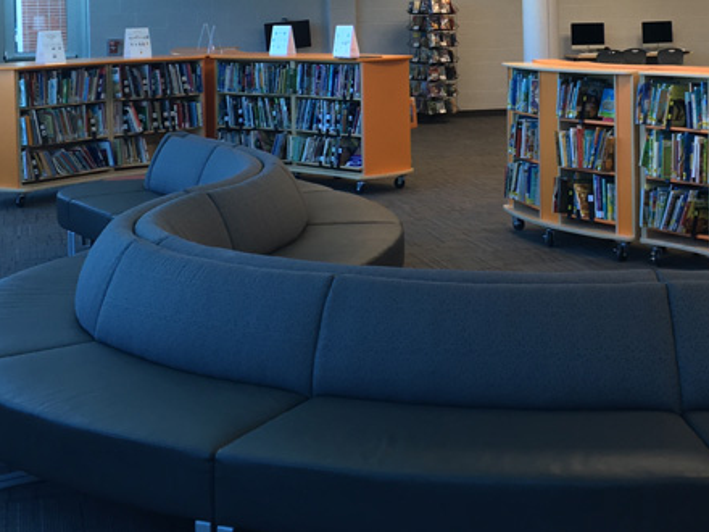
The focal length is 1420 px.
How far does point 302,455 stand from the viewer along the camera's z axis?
3.30 metres

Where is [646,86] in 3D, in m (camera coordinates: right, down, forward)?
(1.66, -1.02, 7.99)

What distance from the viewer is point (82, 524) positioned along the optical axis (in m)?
4.01

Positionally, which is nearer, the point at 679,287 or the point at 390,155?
the point at 679,287

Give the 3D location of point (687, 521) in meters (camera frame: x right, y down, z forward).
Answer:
(0.73, 0.56, 3.08)

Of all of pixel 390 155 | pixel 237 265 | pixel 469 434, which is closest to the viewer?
pixel 469 434

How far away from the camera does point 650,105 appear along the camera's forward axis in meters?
7.94

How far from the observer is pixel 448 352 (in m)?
3.60

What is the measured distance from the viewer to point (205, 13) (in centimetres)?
1804

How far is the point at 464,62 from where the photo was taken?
782 inches

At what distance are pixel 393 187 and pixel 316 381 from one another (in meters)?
8.63

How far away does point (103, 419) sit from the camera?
363 cm

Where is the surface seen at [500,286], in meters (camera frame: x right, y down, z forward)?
(0.38, 0.05, 3.66)

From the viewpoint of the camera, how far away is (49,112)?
459 inches

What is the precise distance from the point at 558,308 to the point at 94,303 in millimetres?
1646

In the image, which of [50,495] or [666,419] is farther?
[50,495]

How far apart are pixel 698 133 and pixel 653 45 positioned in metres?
12.5

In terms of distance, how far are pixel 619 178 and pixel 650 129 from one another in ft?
1.16

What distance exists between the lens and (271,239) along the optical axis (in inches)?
249

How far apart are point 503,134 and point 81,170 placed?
21.3 ft

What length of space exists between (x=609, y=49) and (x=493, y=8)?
1753 millimetres

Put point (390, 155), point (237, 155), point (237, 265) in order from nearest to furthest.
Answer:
point (237, 265) < point (237, 155) < point (390, 155)

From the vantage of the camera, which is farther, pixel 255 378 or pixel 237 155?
pixel 237 155
